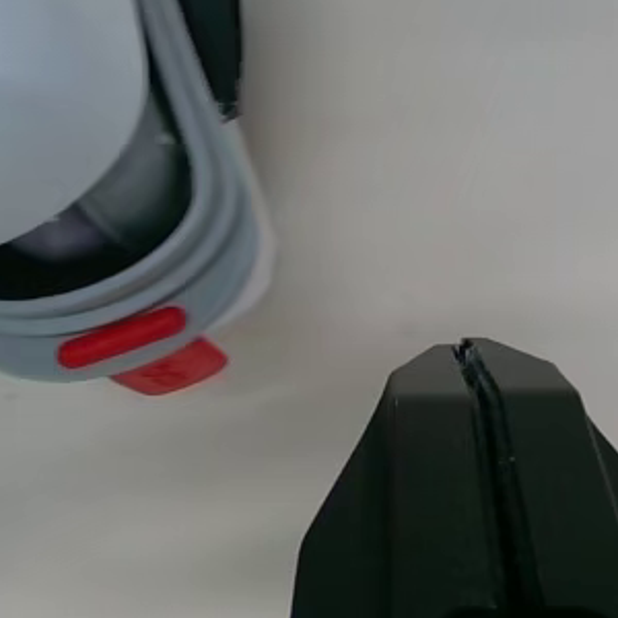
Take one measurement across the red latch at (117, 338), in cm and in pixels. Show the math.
Actual size ≈ 1.9 cm
Edge pixels: (57, 359), (186, 316)
Size in the image = √((186 - 57)² + (359 - 316)²) = 136 px
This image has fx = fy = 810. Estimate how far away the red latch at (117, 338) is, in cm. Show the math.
Distance = focal length × actual size / size in the image = 810 × 1.9 / 136 = 11.3 cm
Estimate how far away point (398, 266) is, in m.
0.18
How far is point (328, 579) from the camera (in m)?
0.06
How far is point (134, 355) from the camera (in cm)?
11.9
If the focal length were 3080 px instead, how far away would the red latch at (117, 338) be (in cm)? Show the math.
Distance = focal length × actual size / size in the image = 3080 × 1.9 / 136 = 43.0 cm
